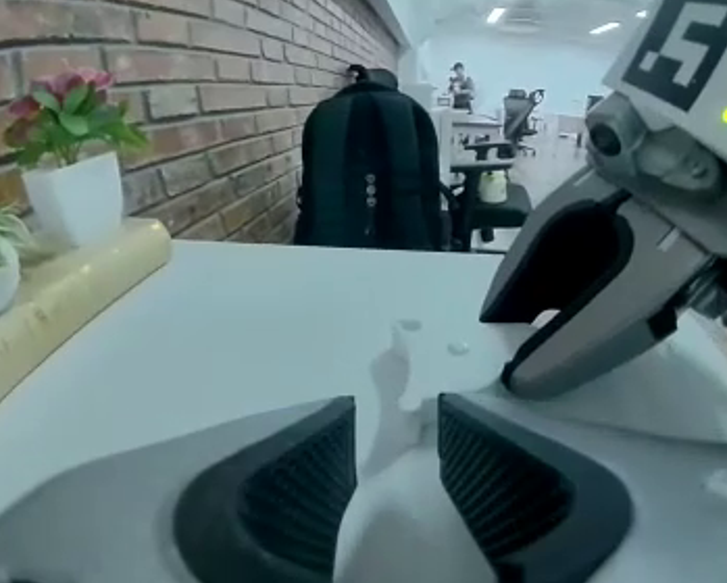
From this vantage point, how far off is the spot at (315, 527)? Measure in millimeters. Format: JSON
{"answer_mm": 82}
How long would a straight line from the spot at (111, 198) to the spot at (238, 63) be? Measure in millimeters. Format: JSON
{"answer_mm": 486}
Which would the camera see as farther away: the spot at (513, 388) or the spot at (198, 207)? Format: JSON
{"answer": "spot at (198, 207)"}
